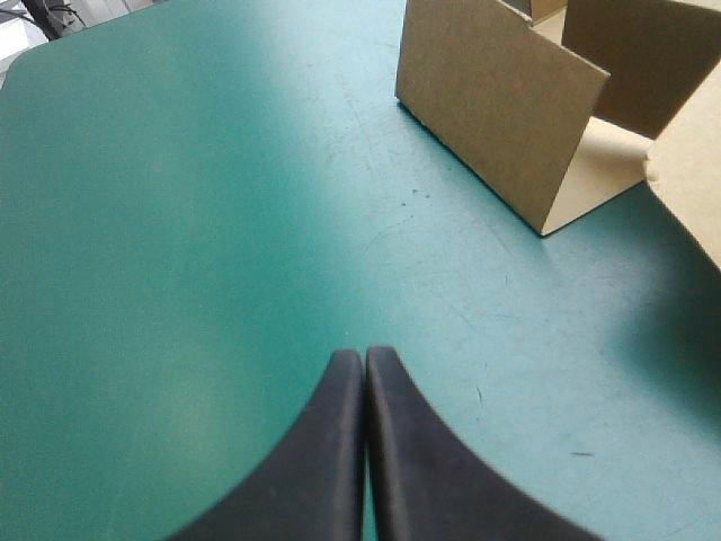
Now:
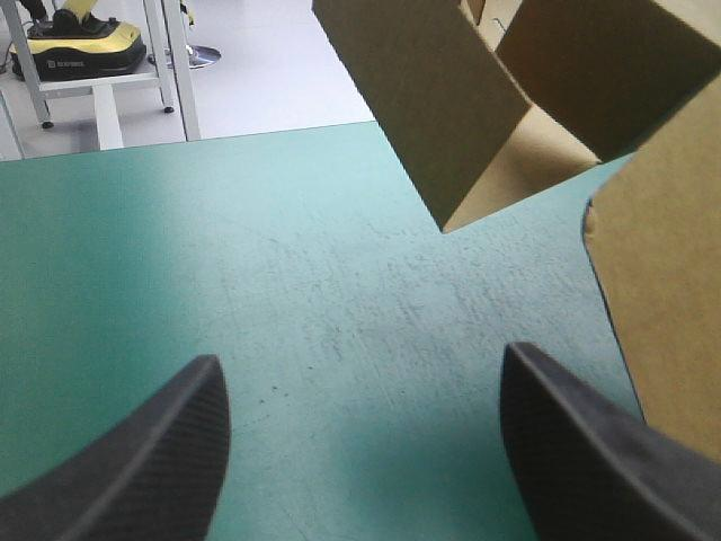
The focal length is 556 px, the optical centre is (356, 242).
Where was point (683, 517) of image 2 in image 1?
on the gripper
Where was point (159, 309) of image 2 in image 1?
[289, 132]
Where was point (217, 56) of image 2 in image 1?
out of view
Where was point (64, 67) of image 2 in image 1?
out of view
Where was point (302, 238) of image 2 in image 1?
hidden
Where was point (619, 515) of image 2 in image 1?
on the gripper
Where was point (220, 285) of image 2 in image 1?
[344, 101]
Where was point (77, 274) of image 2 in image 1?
[208, 111]
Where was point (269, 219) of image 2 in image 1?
[384, 23]
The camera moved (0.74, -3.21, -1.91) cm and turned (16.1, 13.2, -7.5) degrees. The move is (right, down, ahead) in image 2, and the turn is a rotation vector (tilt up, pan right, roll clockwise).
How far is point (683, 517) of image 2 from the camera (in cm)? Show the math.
Same point in image 1: it moves with the camera, so can't triangulate
Depth by eye ≈ 6.0 cm
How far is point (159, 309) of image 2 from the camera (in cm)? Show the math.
Same point in image 1: (289, 132)
Lens distortion: small
With the camera's turn undone = (289, 132) rotated by (-16.1, -13.2, 7.5) degrees = (160, 272)
Parallax in y = 272 - 309 = -37 px
Pixels from centre = 272 - 242 = 30 px
Depth = (focal length * move down - pixels from centre * move ahead) / parallax = (556 * (-3.21) - 30 * (-1.91)) / (-37) = (-1784.76 - (-57.3)) / (-37) = -1727.46 / (-37) = 46.7 cm
